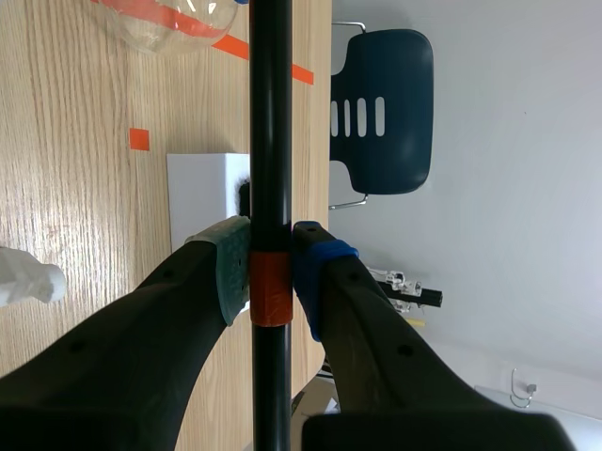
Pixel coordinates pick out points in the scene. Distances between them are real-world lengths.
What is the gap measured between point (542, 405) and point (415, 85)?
6.804 feet

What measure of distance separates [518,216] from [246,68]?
1362 mm

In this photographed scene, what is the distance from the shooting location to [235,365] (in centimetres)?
48.7

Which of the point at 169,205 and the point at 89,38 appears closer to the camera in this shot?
the point at 89,38

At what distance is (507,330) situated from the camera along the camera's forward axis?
203.8cm

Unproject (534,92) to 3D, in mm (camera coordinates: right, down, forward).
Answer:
(699, -402, 1114)

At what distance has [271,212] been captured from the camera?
113 mm

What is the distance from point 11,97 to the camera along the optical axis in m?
0.24

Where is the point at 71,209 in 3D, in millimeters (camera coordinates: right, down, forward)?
(-185, -11, 286)

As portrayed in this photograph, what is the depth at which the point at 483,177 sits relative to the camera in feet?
4.54

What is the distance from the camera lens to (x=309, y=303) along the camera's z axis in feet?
0.34

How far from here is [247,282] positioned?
0.12m

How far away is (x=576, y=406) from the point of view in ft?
6.64

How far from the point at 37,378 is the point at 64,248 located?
27.4 cm

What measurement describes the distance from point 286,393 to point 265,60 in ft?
0.34

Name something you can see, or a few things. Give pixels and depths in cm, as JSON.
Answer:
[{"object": "rod", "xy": [271, 141], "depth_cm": 11.0}]

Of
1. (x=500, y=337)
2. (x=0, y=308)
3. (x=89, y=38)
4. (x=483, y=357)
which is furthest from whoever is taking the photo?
(x=483, y=357)
